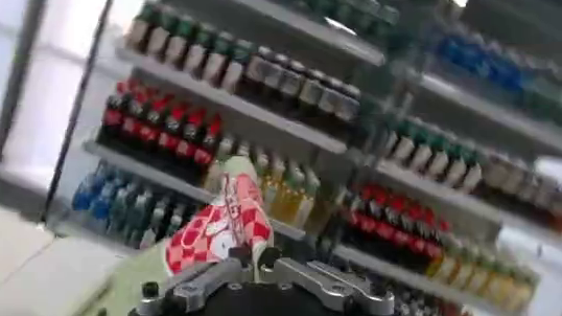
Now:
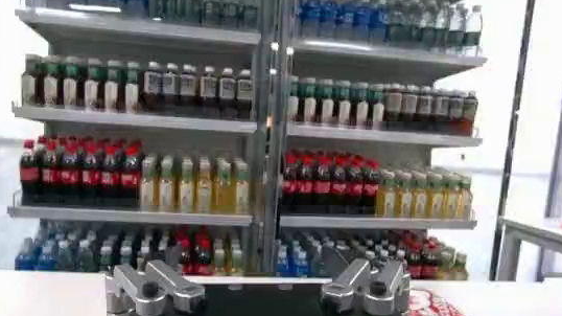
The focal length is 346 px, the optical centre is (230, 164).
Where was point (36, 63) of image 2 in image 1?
[152, 10]
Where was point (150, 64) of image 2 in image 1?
[261, 48]
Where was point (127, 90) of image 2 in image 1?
[231, 68]
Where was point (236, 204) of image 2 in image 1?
[295, 216]
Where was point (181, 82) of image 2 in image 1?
[286, 78]
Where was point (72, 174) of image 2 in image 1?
[152, 132]
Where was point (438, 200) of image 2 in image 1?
[496, 285]
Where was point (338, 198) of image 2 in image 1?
[397, 247]
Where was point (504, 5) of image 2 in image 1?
out of view
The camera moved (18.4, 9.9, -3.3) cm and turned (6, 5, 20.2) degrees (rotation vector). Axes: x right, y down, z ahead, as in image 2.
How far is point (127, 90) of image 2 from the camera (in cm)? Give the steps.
Same point in image 1: (231, 68)
Lens distortion: small
With the camera's turn undone = (231, 68) rotated by (-6, -5, -20.2) degrees = (175, 115)
Shift in x = 175 - 127 = 48 px
Pixels from centre = 175 - 230 = -55 px
Depth = (focal length * move right - pixels from centre * move ahead) / shift = (346 * 18.4 - (-55) * (-3.3)) / 48 = (6366.4 - 181.5) / 48 = 6184.9 / 48 = 128.9 cm
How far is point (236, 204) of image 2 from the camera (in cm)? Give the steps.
Same point in image 1: (295, 216)
Lens distortion: small
With the camera's turn undone = (295, 216) rotated by (-6, -5, -20.2) degrees = (286, 231)
Shift in x = 286 - 236 = 50 px
Pixels from centre = 286 - 230 = 56 px
Depth = (focal length * move right - pixels from centre * move ahead) / shift = (346 * 18.4 - 56 * (-3.3)) / 50 = (6366.4 - (-184.8)) / 50 = 6551.2 / 50 = 131.0 cm
